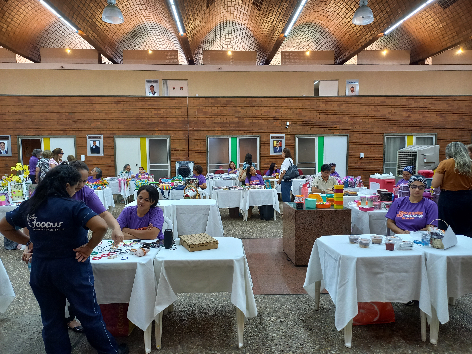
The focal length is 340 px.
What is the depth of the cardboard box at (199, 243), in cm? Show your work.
Opposite edges: (180, 244), (217, 240)
True size ≈ 32.5 cm
Size in pixels = √((217 − 180)² + (244 − 240)²) = 37 px
Distance from the camera = focal length × true size ÷ size in pixels = 340 × 32.5 ÷ 37 = 298.6 cm
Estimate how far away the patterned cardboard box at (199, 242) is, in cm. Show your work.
Opposite edges: (180, 244), (217, 240)
True size ≈ 32.6 cm
Size in pixels = √((217 − 180)² + (244 − 240)²) = 37 px
Distance from the camera = focal length × true size ÷ size in pixels = 340 × 32.6 ÷ 37 = 299.6 cm
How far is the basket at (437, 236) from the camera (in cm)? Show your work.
Opposite edges: (436, 227), (436, 248)
True size ≈ 18.0 cm
Size in pixels = 248 − 227 = 21 px
Distance from the camera = focal length × true size ÷ size in pixels = 340 × 18.0 ÷ 21 = 291.4 cm
